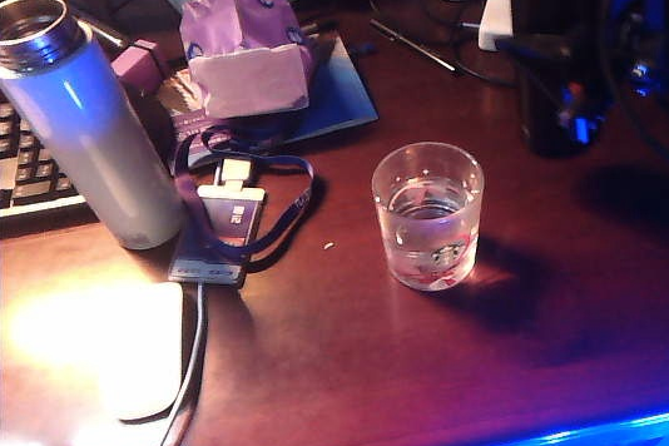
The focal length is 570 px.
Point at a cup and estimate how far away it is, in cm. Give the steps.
Location: (427, 216)
Edge pixels: (427, 142), (427, 291)
Size in the image = 291 - 142 = 149 px
True size ≈ 11.5 cm
Depth = focal length * true size / size in the image = 570 * 11.5 / 149 = 44.0 cm
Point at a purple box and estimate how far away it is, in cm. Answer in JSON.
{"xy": [243, 53], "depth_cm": 49.6}
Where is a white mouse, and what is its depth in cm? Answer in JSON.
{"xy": [143, 347], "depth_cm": 42.4}
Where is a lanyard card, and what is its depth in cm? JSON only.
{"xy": [224, 228], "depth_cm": 49.1}
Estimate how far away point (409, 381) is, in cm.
40.6
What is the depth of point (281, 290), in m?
0.456
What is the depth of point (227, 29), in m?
0.509
